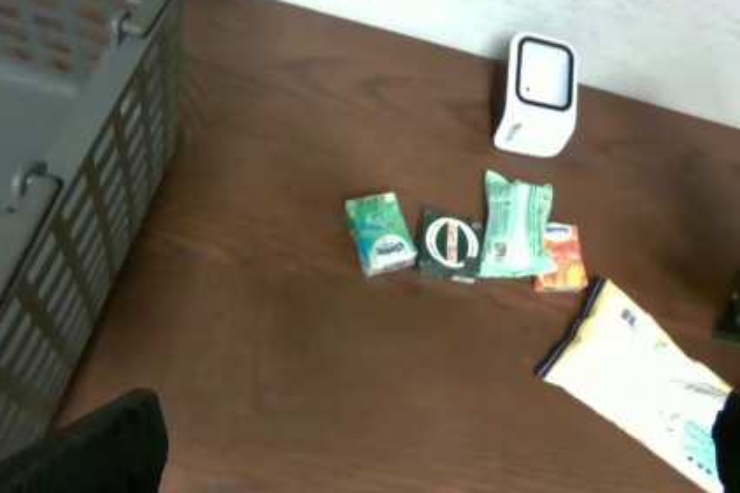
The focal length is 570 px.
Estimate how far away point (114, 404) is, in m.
0.09
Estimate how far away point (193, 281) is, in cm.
50.6
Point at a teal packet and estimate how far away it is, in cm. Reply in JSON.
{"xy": [514, 255], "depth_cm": 57.6}
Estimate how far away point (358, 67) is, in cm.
68.0
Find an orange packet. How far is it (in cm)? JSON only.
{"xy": [565, 279], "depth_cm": 59.2}
